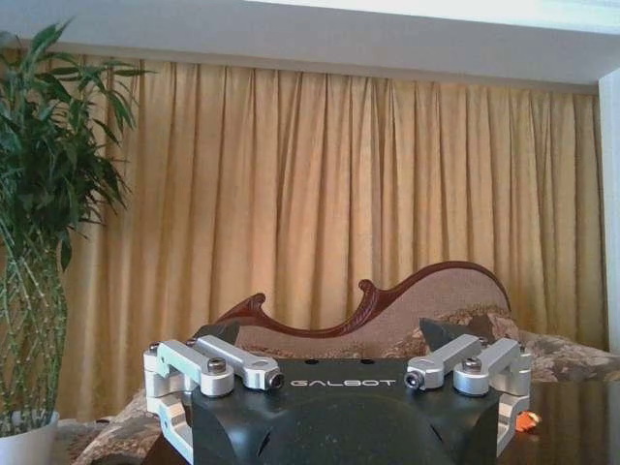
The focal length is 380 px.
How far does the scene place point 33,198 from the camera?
1618mm

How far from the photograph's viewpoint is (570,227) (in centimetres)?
274.3

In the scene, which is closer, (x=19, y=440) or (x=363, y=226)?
(x=19, y=440)

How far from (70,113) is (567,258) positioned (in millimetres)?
3218

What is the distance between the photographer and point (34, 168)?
1.611 meters

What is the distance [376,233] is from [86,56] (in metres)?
2.176

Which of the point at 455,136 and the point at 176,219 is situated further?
the point at 455,136

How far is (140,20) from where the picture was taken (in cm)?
194.5

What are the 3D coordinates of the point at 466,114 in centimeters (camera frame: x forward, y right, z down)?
(272.4, 111.0, -88.0)

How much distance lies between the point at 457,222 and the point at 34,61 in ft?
8.301

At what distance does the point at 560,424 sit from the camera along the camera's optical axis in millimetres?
611

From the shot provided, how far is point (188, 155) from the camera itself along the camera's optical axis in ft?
8.039

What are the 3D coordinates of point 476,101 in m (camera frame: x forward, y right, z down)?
(2.737, 1.186, -0.983)

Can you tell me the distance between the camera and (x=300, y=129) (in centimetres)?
256.5

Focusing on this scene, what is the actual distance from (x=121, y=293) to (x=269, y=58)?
1.718 metres

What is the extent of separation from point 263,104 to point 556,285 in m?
2.428

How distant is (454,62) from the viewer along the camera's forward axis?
228.3cm

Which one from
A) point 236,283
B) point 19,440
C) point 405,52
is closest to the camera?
point 19,440

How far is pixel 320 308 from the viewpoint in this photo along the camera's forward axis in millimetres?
2508

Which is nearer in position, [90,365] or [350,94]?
[90,365]

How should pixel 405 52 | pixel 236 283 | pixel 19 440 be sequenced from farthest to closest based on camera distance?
pixel 236 283, pixel 405 52, pixel 19 440

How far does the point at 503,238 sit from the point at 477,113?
3.000ft

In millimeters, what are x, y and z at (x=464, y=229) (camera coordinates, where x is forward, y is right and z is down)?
(2664, 1070, -59)
